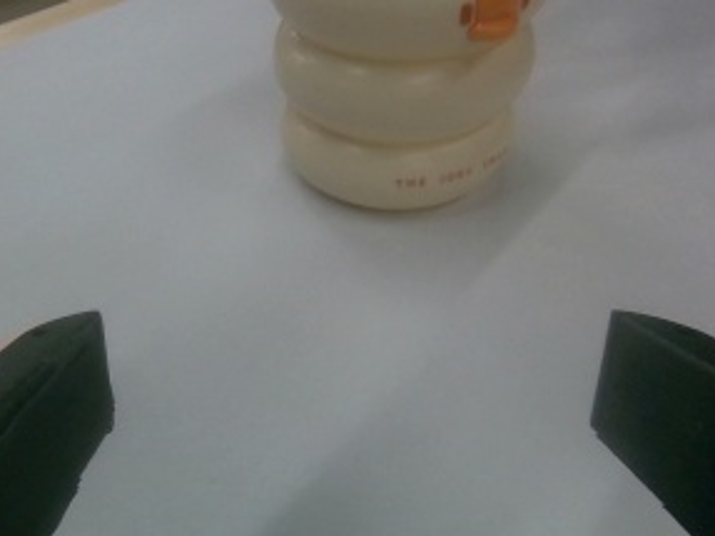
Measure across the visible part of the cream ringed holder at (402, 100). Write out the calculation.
True span ≈ 8.6 cm
Opposite edges: (287, 104), (514, 104)
Span in the image = 514 - 287 = 227 px
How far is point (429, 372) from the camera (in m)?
0.176
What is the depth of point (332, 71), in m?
0.187
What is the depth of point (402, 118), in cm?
18.8
